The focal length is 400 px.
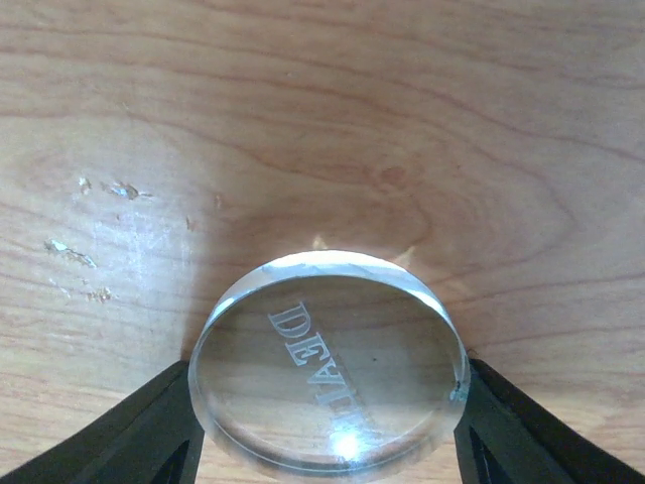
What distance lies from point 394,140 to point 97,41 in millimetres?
54

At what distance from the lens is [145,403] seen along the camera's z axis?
0.069m

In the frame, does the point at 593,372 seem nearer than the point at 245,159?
No

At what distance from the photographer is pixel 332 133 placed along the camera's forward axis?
0.236ft

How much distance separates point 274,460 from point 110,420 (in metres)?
0.047

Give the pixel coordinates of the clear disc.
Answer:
(328, 373)

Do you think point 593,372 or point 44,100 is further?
point 593,372

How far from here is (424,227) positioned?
7.9cm

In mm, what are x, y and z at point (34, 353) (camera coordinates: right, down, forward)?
(-69, 27, 93)

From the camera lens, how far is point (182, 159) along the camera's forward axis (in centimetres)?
7.4

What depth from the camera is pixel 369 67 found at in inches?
2.65

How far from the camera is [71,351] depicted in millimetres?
93

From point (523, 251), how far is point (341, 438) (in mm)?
60

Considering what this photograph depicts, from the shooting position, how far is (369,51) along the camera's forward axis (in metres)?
0.066

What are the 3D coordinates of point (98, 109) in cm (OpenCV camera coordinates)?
(-4.0, -2.4, 7.0)

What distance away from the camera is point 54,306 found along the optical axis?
88mm

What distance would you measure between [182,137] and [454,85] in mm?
49
